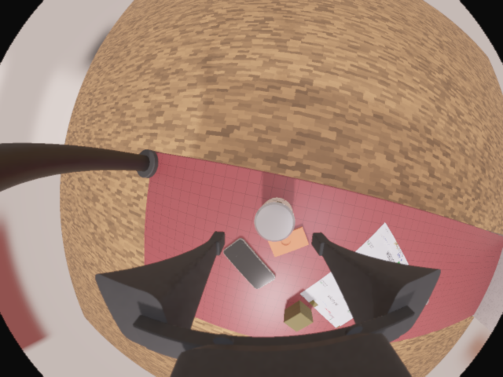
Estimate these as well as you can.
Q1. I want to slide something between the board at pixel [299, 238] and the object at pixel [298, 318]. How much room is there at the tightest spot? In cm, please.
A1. 15.8 cm.

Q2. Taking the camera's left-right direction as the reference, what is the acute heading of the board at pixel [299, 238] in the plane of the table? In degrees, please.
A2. 23 deg.

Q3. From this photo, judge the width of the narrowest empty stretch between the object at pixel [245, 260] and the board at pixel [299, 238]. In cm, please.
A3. 3.4 cm.

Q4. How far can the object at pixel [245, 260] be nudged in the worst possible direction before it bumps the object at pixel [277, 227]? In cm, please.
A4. 7.0 cm.

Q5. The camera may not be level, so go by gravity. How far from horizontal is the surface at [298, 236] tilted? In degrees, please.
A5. 0 deg.

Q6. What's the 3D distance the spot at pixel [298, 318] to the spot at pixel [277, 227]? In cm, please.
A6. 27.8 cm.

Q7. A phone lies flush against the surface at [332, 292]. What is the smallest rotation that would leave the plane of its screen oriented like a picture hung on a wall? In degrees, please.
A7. 90 deg.

